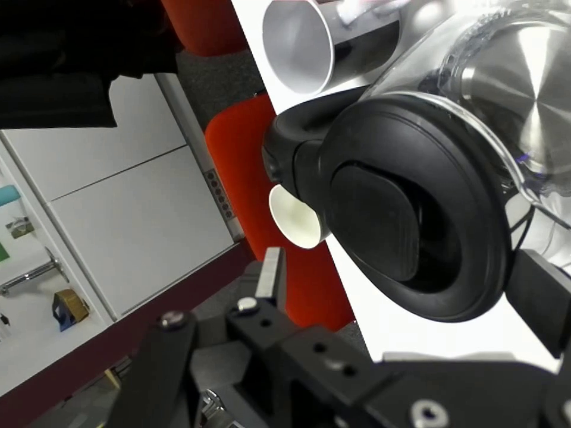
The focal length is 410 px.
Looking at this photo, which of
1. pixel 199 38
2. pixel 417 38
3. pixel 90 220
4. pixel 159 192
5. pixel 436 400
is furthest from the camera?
pixel 159 192

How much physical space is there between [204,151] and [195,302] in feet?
2.61

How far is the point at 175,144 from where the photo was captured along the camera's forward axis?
6.958 ft

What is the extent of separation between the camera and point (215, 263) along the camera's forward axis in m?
2.23

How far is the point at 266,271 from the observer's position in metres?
0.14

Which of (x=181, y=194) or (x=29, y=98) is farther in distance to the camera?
(x=181, y=194)

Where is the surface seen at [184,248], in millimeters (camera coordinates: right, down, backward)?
(-513, 179, -2138)

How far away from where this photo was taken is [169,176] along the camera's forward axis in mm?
2095

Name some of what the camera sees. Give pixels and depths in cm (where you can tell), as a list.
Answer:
- spout (564,238)
- lid (412,172): 16.9 cm

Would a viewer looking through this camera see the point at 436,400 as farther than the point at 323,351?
No

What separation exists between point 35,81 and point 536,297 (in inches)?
37.02

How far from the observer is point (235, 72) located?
1.80 meters

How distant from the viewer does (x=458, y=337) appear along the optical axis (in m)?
0.51

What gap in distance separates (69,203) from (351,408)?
198.8cm

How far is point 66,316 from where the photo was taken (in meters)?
2.15

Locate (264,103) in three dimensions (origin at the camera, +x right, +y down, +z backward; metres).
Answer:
(-0.035, -0.187, -0.694)

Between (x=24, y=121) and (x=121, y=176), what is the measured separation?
3.580 ft

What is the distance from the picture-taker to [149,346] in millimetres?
102
